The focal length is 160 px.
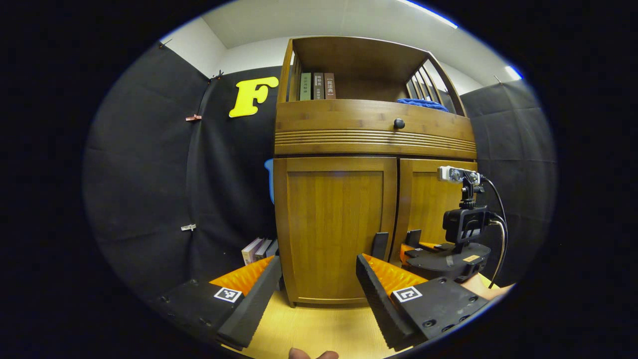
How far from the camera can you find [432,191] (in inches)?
12.77

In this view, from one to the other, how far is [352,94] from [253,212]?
2.963 ft

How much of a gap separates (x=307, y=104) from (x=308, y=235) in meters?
0.363

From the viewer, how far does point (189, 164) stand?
2.361 ft

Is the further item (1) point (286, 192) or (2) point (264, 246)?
(2) point (264, 246)

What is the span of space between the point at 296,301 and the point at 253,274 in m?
0.488

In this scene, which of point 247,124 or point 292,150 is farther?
point 247,124

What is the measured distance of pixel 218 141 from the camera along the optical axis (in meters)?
0.783

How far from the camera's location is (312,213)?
0.363 m

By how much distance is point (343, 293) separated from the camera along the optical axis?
0.380 meters

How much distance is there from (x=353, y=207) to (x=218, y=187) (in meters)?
0.808

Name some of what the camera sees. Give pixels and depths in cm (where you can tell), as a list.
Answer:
- shoe cabinet (374, 134): 32.9 cm
- drawer knob (398, 123): 30.5 cm
- black wall (149, 174)
- blue cloth (422, 103): 38.2 cm

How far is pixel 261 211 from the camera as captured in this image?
831 mm

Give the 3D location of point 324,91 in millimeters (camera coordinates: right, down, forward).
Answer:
(25, -425, 566)

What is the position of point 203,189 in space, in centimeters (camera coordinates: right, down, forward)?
(-69.6, 5.2, 78.3)

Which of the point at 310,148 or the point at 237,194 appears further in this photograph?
the point at 237,194

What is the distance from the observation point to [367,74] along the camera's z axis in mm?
642

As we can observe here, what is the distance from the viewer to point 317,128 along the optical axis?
1.128 feet
